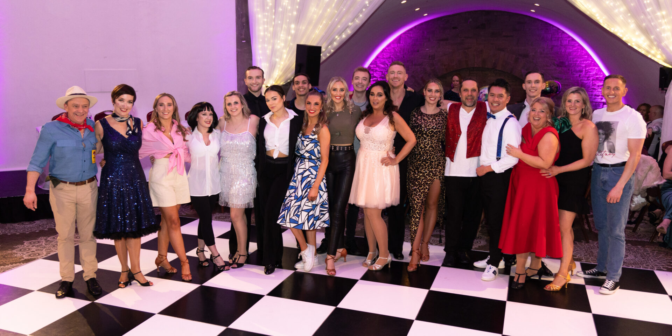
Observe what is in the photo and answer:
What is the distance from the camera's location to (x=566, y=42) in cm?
886

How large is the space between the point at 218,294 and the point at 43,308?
1.08 metres

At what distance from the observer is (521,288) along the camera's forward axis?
324cm

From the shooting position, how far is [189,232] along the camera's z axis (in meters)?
4.59

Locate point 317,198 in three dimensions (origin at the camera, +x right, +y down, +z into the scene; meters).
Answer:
(-0.14, 0.23, 3.44)

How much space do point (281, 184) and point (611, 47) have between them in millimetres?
7116

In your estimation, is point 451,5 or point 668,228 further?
point 451,5

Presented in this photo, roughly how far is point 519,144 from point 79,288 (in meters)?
3.26

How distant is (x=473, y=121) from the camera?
333cm

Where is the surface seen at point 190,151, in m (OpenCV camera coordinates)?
(-1.08, -0.12, 3.38)

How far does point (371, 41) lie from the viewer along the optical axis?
9.05 meters

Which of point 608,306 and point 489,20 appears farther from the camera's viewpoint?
point 489,20

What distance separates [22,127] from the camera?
5348 millimetres

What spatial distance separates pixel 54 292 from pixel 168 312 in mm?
960

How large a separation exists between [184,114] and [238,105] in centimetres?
310

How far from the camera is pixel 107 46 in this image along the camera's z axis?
564 centimetres

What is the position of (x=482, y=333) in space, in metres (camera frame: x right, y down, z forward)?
(0.83, 0.94, 2.58)

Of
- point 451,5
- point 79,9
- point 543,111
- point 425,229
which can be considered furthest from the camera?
point 451,5

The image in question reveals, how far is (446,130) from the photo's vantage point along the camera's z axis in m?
3.44

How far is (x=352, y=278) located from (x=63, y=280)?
1.99m

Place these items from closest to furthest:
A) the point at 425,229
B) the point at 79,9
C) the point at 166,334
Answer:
the point at 166,334 → the point at 425,229 → the point at 79,9

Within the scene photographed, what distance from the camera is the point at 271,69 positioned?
5258 mm

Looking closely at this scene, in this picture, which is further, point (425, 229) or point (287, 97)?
point (287, 97)
